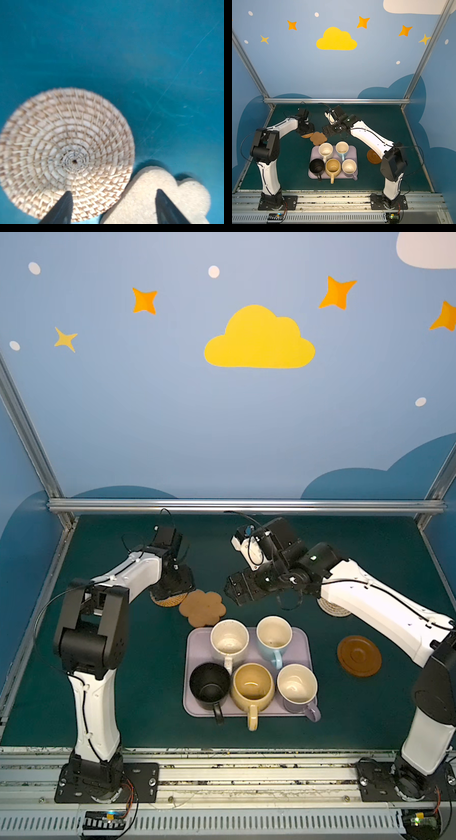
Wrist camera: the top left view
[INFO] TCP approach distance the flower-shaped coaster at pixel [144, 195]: 0.6 in
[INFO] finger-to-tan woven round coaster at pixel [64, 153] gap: 1.8 in
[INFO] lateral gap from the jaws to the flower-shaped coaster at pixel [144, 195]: 1.2 in right
